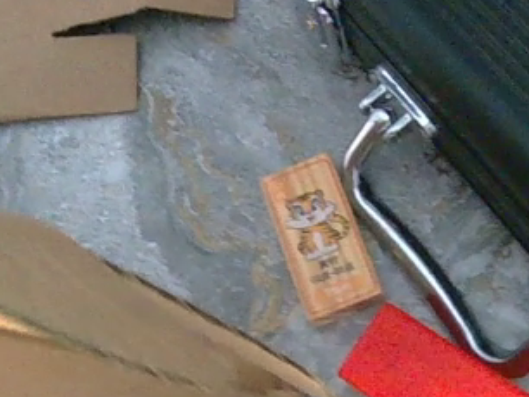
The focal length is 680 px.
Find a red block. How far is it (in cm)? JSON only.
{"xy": [441, 389], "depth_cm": 21.2}
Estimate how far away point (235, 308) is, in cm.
26.5
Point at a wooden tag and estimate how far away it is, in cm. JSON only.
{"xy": [320, 237], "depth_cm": 24.9}
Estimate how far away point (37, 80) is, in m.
0.304
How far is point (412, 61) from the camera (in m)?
0.215
